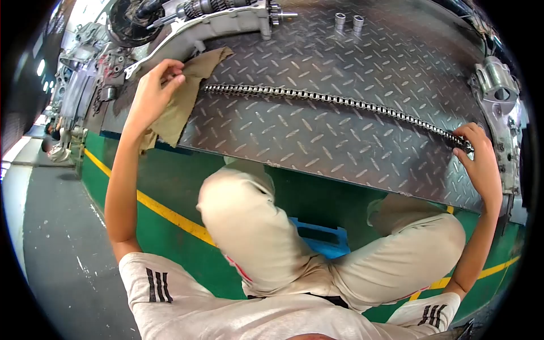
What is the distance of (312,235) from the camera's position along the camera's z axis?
756mm

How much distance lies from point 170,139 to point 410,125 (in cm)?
47.1

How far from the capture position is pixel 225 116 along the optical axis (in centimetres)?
30.1

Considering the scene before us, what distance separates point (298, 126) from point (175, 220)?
4.140ft

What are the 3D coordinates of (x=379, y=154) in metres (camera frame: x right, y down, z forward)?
(0.175, -0.023, 0.234)

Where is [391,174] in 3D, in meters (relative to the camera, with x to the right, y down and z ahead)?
(0.193, 0.009, 0.226)

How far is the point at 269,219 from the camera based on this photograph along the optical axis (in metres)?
0.302

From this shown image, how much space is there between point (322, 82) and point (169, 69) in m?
0.307

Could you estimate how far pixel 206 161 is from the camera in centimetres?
100.4

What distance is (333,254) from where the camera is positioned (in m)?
0.525

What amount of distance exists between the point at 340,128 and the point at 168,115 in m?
0.356

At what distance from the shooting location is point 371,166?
23.7 centimetres

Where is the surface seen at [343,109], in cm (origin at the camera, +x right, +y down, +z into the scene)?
(12.2, -9.6, 25.4)

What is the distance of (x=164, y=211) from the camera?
1.194 metres

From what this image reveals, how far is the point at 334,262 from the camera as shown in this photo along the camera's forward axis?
1.506ft

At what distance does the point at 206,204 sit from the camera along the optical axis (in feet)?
0.889

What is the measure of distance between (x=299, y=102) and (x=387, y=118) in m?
0.155
